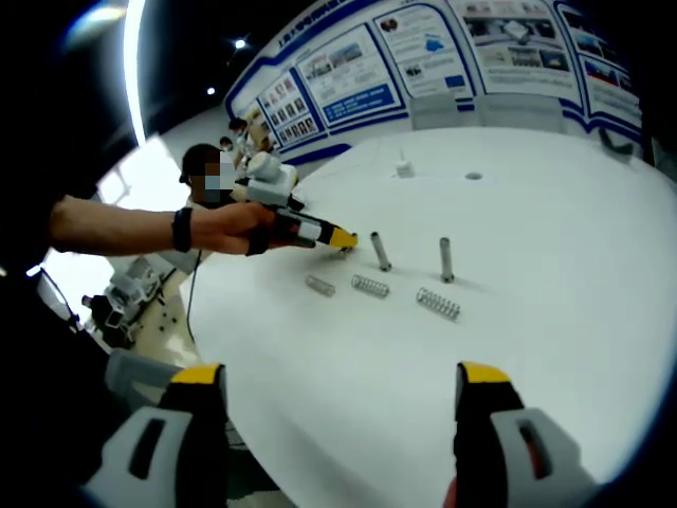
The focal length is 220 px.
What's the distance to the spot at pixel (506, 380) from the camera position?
Around 7.3 centimeters.
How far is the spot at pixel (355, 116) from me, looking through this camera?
Around 219.8 centimeters.
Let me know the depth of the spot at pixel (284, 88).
Around 235.0 centimeters.
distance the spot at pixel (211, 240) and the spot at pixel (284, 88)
Around 326.6 centimeters.
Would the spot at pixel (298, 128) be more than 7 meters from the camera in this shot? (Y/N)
N.
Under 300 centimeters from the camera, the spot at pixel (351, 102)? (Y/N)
Y.
